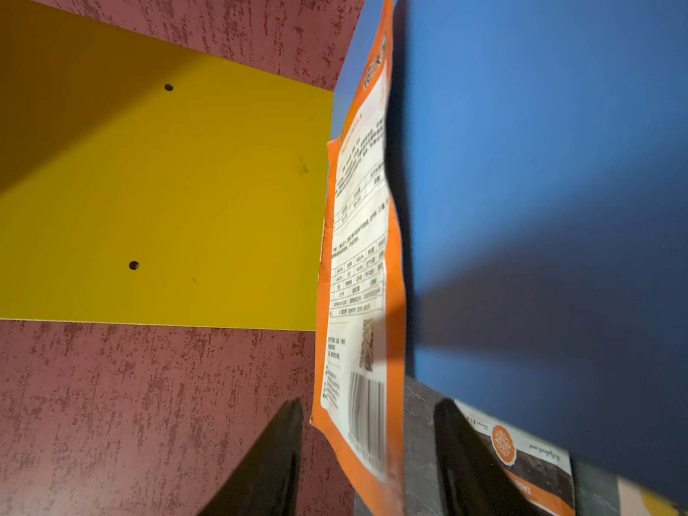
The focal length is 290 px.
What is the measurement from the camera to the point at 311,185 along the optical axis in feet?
0.81

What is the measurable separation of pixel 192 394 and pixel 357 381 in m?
0.53

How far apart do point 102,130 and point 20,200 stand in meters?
0.06

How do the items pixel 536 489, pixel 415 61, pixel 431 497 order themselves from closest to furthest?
pixel 415 61, pixel 536 489, pixel 431 497

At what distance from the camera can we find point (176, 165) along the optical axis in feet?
0.73

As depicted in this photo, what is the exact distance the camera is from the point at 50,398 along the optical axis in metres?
0.48

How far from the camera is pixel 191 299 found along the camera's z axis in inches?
8.40

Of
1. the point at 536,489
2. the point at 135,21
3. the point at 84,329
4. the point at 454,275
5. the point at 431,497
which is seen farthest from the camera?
the point at 84,329

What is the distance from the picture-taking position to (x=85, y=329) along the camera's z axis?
1.664 ft

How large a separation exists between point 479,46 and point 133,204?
0.756 ft

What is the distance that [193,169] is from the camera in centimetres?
22.5

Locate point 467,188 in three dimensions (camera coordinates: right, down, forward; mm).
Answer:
(28, -15, 64)

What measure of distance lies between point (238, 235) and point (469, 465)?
0.20 meters

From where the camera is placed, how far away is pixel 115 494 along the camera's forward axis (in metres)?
0.48

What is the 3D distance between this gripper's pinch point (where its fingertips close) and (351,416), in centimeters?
1.5

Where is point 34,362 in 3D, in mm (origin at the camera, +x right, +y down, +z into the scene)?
(-477, 151, 483)

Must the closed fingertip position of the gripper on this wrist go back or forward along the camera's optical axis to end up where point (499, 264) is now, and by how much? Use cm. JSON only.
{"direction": "back", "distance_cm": 4.1}

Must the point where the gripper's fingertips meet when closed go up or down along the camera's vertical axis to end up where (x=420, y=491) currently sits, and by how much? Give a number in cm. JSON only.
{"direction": "down", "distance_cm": 18.8}

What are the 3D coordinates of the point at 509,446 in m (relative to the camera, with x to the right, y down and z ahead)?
(0.121, 0.128, 0.205)

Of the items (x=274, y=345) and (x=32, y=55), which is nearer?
(x=32, y=55)

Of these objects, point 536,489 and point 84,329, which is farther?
point 84,329

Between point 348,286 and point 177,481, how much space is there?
0.56m

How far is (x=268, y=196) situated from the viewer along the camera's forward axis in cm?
23.7

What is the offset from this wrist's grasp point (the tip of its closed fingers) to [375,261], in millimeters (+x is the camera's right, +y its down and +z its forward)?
(5, -48, 8)

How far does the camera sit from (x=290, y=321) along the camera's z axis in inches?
9.04

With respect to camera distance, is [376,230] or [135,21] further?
[135,21]

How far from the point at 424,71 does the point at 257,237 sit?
17.4 centimetres
